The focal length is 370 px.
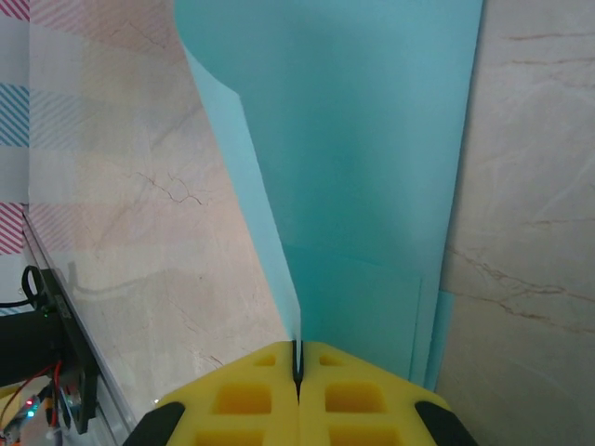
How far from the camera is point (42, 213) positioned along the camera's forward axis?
44.6cm

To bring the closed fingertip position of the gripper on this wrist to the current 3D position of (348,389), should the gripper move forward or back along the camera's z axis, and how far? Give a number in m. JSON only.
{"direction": "back", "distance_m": 0.024}

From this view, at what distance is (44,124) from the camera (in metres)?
0.419

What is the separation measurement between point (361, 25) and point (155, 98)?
13.3 centimetres

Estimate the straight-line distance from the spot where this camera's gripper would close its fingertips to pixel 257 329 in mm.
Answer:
42

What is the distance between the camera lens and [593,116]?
61 millimetres

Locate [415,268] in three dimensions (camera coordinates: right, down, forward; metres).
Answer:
(0.029, 0.010, 0.086)

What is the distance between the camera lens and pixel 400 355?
0.295ft

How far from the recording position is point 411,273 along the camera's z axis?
8.7cm

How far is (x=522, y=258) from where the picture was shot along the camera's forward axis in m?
0.069

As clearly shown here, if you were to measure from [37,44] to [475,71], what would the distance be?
52.2cm

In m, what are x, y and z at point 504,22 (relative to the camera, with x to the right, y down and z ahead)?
(0.041, -0.039, 0.070)

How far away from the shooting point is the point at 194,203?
16.2 cm

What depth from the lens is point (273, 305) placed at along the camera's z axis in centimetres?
12.4

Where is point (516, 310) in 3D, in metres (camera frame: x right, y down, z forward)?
(0.043, 0.017, 0.070)

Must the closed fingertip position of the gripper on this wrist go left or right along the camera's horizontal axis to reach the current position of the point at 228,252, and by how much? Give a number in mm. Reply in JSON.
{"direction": "left", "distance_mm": 27}

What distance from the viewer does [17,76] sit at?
20.10 inches

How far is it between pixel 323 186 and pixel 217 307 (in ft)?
0.252

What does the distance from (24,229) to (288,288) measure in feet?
2.012

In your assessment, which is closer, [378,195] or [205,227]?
[378,195]

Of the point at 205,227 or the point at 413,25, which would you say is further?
the point at 205,227

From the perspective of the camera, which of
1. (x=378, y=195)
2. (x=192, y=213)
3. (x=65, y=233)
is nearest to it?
(x=378, y=195)

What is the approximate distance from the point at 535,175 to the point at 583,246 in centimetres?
1.5

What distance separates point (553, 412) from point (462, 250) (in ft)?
0.109

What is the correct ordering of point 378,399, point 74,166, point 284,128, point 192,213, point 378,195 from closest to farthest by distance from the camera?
point 378,399 < point 378,195 < point 284,128 < point 192,213 < point 74,166

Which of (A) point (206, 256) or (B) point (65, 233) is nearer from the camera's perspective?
(A) point (206, 256)

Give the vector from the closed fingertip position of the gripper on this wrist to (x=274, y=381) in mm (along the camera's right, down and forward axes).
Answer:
(-5, -5, -24)
